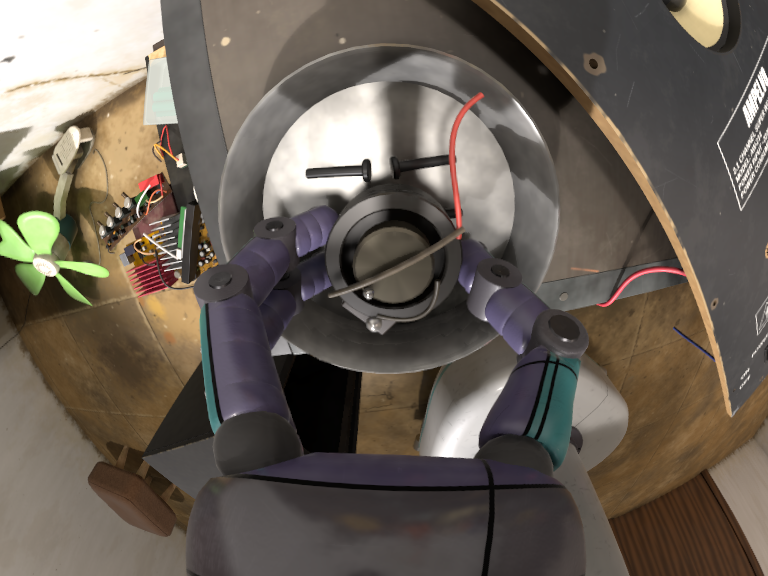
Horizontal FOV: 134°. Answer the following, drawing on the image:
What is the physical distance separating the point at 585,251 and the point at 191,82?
0.523ft

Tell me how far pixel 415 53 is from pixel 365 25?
30mm

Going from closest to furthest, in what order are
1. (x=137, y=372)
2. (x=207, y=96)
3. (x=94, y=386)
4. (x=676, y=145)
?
(x=676, y=145) < (x=207, y=96) < (x=137, y=372) < (x=94, y=386)

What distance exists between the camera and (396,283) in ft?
0.277

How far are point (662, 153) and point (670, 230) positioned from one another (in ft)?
0.085

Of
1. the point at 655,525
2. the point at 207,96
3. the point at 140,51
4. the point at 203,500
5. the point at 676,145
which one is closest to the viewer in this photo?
the point at 203,500

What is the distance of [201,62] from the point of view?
0.268 ft

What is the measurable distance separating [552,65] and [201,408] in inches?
21.03

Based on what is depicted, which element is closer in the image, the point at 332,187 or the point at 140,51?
the point at 332,187

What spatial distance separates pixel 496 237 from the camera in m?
0.109

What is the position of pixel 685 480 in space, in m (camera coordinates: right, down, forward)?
(1.965, 1.255, 1.222)

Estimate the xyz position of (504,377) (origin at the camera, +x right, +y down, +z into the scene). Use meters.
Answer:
(0.153, 0.114, 0.388)

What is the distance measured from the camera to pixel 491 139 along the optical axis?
0.094m

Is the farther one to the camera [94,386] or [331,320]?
[94,386]

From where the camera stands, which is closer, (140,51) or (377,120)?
(377,120)

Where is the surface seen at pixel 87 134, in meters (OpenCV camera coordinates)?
(-0.606, -0.314, 0.423)

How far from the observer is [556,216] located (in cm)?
8.5

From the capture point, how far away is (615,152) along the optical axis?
0.311ft

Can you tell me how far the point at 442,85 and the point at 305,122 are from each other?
4.3 cm

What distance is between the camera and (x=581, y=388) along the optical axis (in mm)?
391

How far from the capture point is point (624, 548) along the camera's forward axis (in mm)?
1076

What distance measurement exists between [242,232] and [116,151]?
68.1 cm

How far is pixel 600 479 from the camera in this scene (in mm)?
1001
